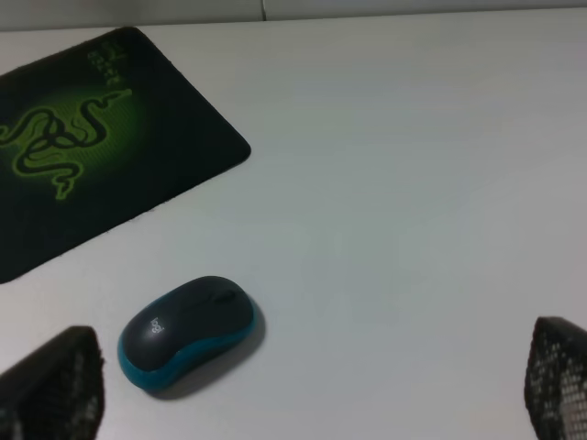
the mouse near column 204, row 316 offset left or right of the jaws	left by 2.5 inches
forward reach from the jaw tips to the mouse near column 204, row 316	8.9 inches
